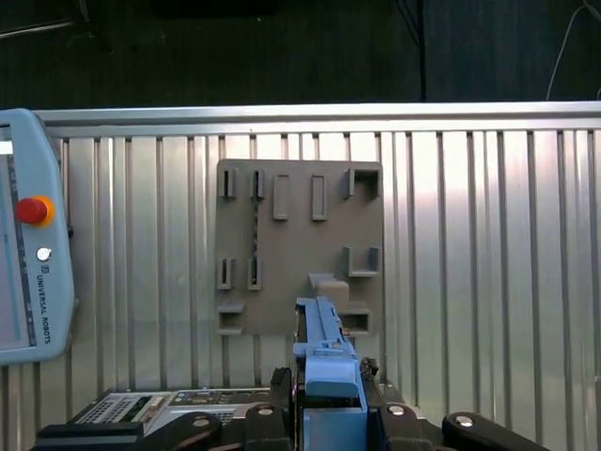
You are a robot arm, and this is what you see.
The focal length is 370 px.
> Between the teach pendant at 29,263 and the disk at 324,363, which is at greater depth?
teach pendant
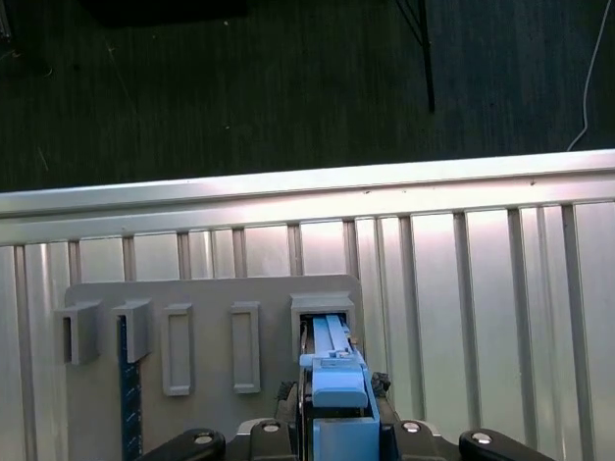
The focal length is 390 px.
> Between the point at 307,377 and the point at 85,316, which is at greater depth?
point at 85,316
